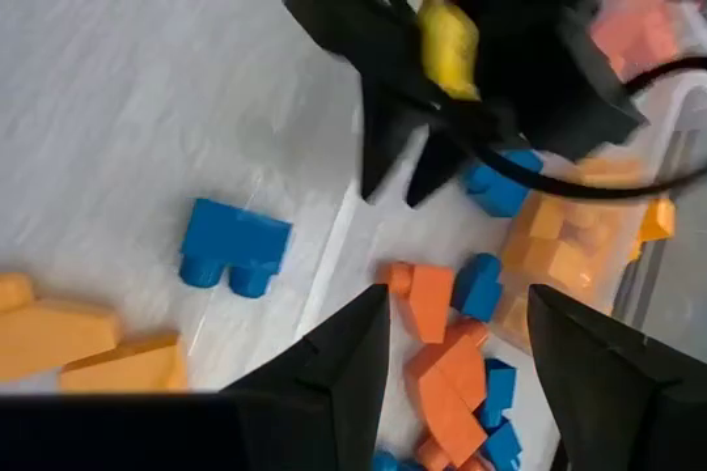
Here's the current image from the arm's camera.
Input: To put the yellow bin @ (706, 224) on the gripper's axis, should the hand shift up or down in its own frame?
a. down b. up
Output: a
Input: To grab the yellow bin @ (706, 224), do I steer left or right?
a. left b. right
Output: b
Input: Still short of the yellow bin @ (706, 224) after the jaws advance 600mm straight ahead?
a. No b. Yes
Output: a
